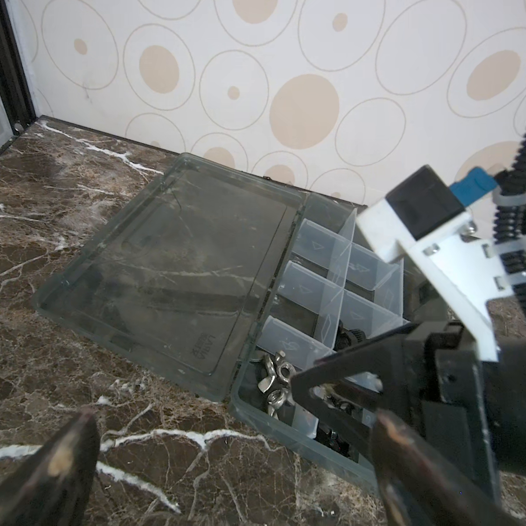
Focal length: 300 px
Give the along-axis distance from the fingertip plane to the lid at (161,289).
217 millimetres
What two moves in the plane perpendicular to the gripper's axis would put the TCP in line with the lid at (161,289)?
79 millimetres to the left / 87 millimetres down
